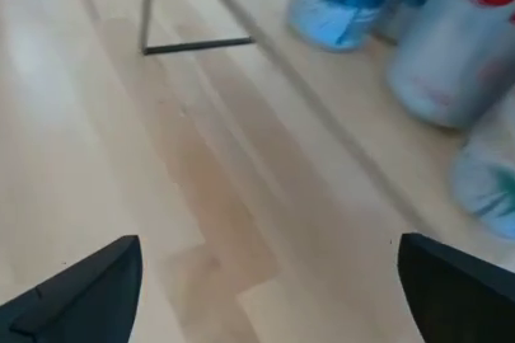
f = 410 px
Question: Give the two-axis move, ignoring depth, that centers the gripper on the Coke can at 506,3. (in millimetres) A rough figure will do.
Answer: right: 116 mm, then up: 70 mm

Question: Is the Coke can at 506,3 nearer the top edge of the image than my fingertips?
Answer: yes

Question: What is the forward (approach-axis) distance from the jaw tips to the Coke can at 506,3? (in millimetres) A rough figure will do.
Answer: 111 mm

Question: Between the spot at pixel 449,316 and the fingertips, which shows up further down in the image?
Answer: the spot at pixel 449,316

